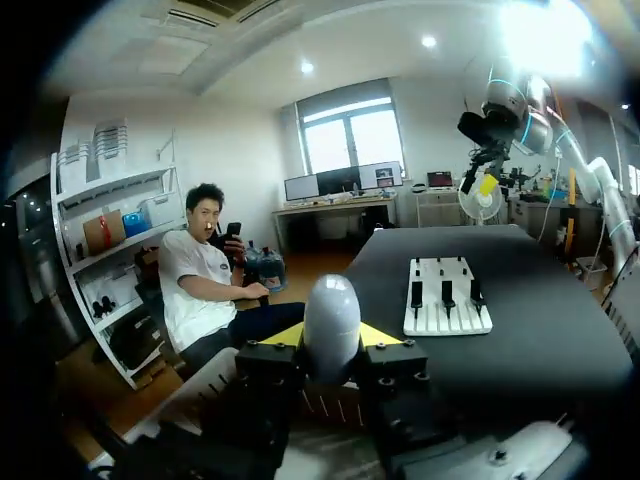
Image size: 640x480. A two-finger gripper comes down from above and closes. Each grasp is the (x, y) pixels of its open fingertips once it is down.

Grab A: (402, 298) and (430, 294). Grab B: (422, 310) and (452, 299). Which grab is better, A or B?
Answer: A

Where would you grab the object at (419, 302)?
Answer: [[405, 302], [427, 302]]

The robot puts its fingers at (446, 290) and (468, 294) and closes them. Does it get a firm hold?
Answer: No

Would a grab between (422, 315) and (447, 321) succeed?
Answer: No

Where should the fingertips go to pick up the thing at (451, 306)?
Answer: [[436, 303], [457, 302]]

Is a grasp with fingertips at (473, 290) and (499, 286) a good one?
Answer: No

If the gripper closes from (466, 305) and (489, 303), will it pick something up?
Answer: Yes

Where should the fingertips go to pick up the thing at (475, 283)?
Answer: [[462, 297], [486, 296]]

